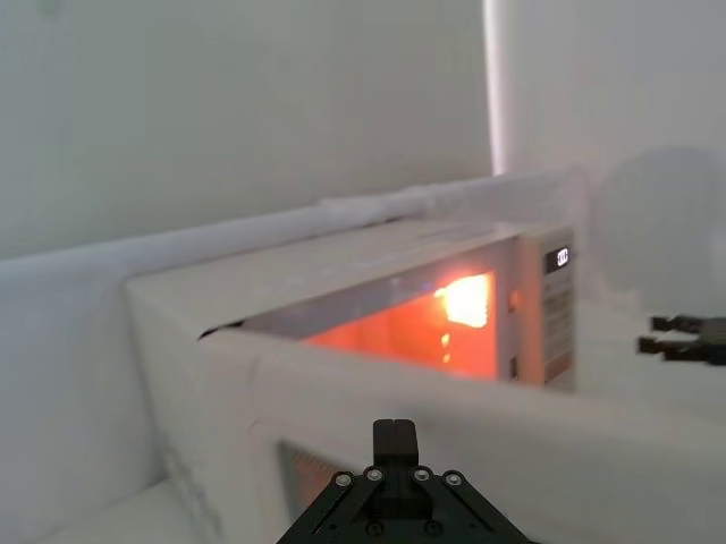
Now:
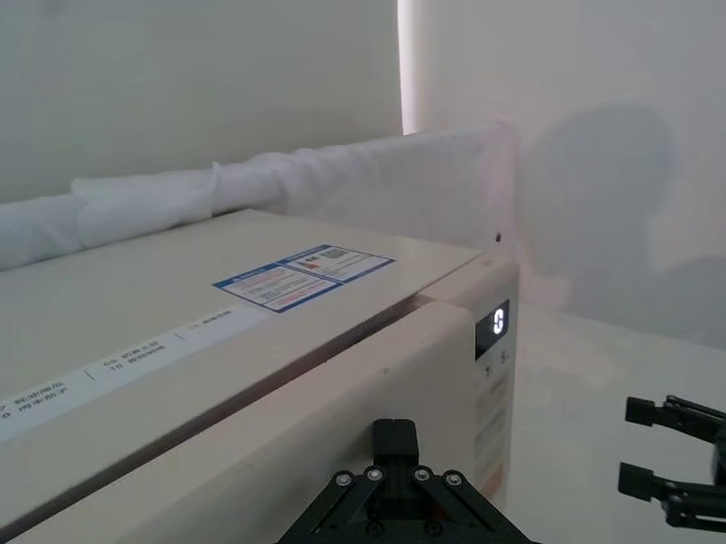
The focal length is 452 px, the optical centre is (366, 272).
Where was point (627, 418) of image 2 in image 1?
[655, 328]
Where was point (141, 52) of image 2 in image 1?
[336, 128]
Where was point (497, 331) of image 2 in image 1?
[561, 262]
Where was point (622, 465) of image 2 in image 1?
[637, 337]
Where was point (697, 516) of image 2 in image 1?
[675, 354]
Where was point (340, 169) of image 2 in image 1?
[457, 196]
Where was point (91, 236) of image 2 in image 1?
[330, 227]
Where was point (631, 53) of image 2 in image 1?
[676, 108]
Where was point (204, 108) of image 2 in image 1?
[367, 160]
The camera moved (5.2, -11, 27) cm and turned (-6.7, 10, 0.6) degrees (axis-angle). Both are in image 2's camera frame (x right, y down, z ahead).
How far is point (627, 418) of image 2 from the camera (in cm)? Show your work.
Match in image 1: (655, 328)
Lens distortion: small
With the camera's turn undone = (655, 328) rotated by (6.7, -10, -0.6) degrees = (553, 270)
Parallax in y = 270 - 418 = -148 px
Pixels from centre = 270 - 272 = -2 px
Depth = (focal length * move down - pixels from centre * move ahead) / parallax = (452 * (-11) - (-2) * 27) / (-148) = (-4972 - (-54)) / (-148) = -4918 / (-148) = 33.2 cm
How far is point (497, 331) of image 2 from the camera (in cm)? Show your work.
Match in image 1: (561, 262)
Lens distortion: small
With the camera's turn undone = (561, 262) rotated by (6.7, -10, -0.6) degrees = (474, 209)
Parallax in y = 209 - 331 = -122 px
Pixels from centre = 209 - 272 = -63 px
Depth = (focal length * move down - pixels from centre * move ahead) / parallax = (452 * (-11) - (-63) * 27) / (-122) = (-4972 - (-1701)) / (-122) = -3271 / (-122) = 26.8 cm
